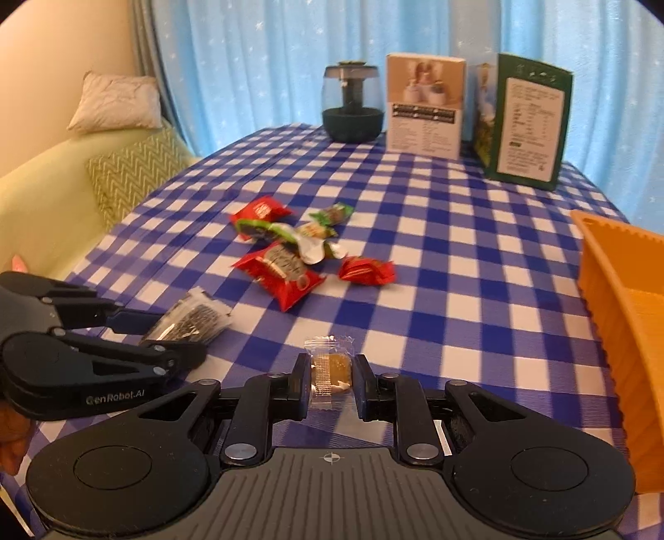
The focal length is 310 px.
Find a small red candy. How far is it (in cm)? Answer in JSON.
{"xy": [363, 271], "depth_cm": 25.3}
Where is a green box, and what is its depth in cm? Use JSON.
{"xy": [522, 115], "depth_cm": 33.3}
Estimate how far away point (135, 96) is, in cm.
96.3
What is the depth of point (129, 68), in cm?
104.1
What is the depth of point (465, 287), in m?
0.251
